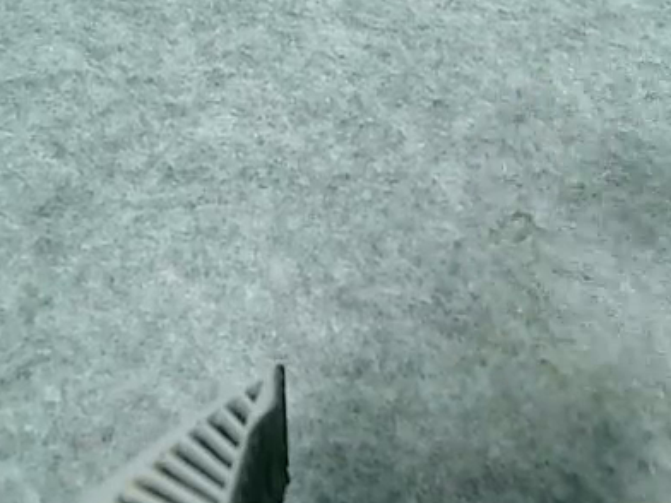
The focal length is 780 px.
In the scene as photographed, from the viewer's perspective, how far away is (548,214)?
181 mm

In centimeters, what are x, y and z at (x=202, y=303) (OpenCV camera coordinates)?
(-2.8, 1.1, 16.6)

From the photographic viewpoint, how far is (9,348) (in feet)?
0.52

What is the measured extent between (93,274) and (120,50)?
0.185 ft

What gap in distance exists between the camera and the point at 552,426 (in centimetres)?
16.6

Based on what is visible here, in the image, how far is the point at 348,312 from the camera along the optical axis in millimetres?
168

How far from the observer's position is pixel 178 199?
17.3 centimetres

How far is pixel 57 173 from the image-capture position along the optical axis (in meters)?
0.17

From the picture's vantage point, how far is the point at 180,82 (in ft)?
0.60

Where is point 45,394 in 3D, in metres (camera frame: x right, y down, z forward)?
(-0.057, 0.028, 0.155)

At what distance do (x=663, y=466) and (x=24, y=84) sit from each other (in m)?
0.17

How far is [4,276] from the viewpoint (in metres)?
0.16

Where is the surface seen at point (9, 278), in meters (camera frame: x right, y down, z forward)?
(-0.067, 0.005, 0.162)

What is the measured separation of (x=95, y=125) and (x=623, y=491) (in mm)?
141

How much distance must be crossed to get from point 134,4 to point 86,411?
0.10m

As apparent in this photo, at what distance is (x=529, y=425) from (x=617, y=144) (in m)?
0.07

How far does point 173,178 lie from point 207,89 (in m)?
0.03

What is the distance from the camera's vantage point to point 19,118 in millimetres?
175
